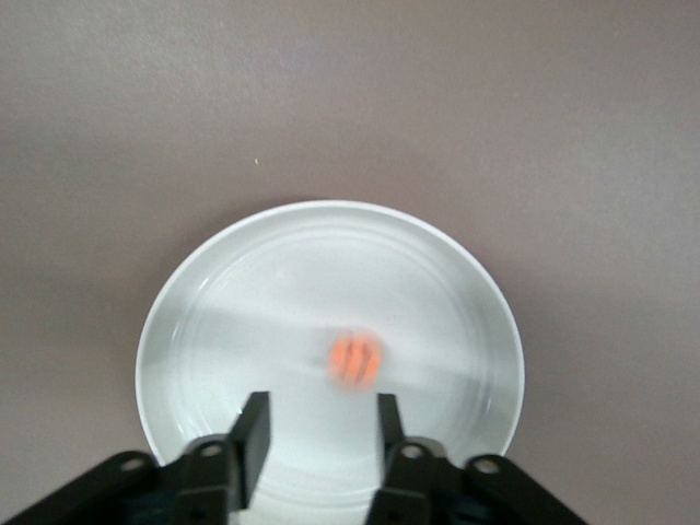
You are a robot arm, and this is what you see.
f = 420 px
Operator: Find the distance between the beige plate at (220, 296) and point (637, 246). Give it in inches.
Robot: 9.0
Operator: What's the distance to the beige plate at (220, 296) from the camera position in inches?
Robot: 8.7
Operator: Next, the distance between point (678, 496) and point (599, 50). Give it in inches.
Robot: 10.8
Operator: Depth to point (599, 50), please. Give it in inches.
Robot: 8.3
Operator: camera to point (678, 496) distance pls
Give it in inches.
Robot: 10.6
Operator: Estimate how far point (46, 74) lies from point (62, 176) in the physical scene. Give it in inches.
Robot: 1.9
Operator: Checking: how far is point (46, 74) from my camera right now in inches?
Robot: 8.0
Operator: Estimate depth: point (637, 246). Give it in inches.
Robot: 9.2
